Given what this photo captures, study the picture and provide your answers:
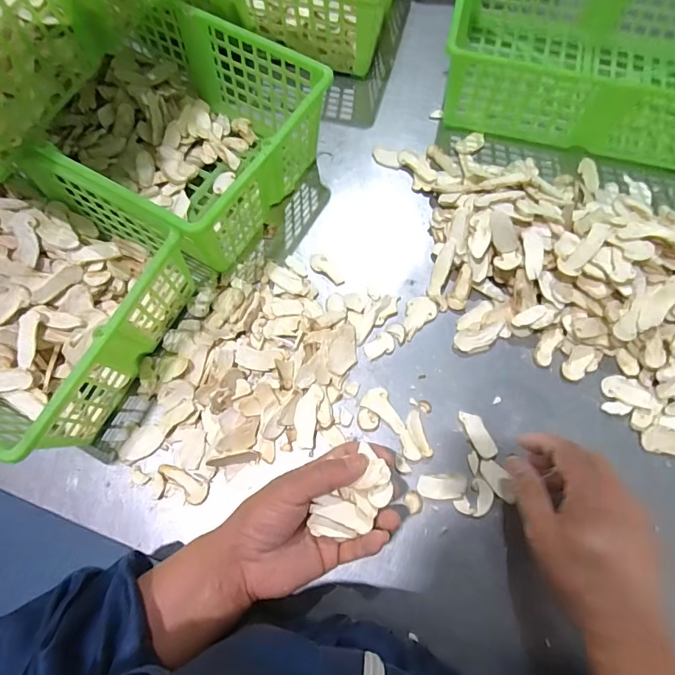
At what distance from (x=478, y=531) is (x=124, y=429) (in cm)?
33.2

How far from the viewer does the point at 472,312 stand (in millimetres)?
436

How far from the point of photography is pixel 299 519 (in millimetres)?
326

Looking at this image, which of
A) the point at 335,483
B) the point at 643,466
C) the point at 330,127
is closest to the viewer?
the point at 335,483

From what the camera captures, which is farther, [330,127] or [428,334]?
[330,127]

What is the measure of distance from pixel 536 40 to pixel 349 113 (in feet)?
0.837

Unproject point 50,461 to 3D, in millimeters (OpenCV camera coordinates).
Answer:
(-266, 115, 406)

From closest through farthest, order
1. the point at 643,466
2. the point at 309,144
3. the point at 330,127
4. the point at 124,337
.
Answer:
the point at 124,337 < the point at 643,466 < the point at 309,144 < the point at 330,127

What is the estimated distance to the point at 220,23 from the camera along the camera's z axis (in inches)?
17.12

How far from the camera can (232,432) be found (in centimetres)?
39.3

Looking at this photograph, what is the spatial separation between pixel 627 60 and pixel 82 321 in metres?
0.685

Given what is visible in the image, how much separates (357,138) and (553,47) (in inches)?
10.87

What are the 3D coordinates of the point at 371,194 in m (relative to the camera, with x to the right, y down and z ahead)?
(0.038, -0.160, 0.489)

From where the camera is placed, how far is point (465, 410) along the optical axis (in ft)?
1.344

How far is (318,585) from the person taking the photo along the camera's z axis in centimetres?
37.1

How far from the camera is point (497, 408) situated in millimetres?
411

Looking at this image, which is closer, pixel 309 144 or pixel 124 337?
pixel 124 337

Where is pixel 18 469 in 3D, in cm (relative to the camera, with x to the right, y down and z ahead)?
(-29.3, 12.1, 40.2)

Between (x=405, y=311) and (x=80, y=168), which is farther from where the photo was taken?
(x=405, y=311)

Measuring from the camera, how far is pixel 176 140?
489 millimetres

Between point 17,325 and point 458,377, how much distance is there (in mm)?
403

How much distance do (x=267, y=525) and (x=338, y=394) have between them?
0.140 m

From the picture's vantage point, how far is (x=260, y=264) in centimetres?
45.9
